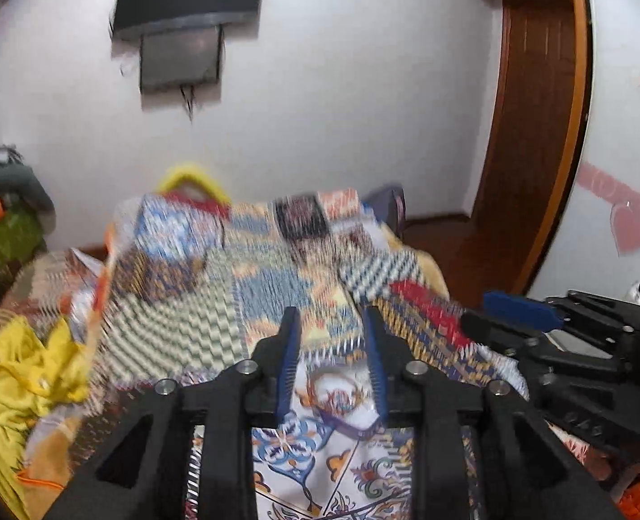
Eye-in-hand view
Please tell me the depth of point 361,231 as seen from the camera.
31.0 inches.
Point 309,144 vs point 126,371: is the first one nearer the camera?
No.
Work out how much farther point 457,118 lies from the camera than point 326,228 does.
32.4 inches.
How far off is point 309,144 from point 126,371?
54.8 inches.
